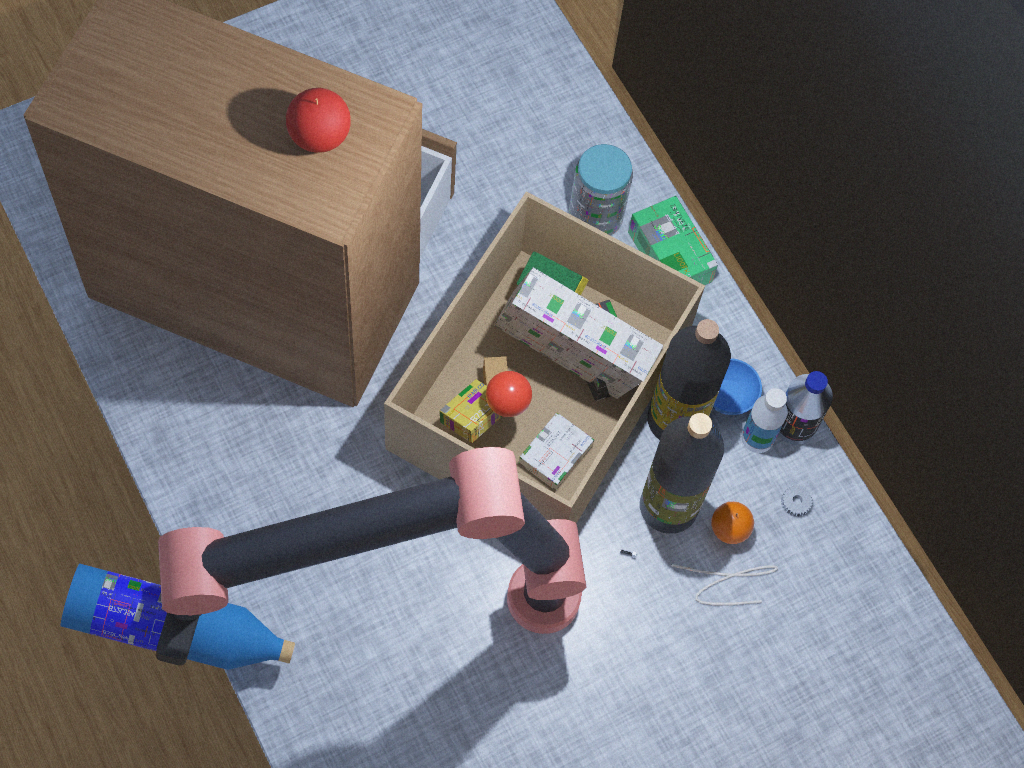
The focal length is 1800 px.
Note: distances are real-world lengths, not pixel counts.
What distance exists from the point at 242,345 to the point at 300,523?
1.800ft

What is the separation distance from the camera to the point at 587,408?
8.899 ft

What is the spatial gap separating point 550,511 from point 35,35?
72.14 inches

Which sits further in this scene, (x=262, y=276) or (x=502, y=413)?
(x=502, y=413)

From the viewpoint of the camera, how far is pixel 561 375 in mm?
2732

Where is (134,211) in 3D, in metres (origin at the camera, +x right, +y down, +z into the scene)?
(-0.502, -0.229, 2.399)

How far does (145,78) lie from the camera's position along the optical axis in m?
2.321

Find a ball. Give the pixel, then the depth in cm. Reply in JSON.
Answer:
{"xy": [508, 394], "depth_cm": 255.6}

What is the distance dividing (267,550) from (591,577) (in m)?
0.600

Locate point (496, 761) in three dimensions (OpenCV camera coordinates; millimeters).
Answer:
(-21, 521, 2491)

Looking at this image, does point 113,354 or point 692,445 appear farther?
point 113,354

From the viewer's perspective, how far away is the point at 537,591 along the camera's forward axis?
2.404 metres

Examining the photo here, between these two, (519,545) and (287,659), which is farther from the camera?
(287,659)

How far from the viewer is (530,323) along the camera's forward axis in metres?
2.583

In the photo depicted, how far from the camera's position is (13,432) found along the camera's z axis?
3.374 metres

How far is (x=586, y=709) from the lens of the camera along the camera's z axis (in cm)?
252.8

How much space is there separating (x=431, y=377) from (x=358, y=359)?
0.488 feet

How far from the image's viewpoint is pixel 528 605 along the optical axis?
8.361 feet
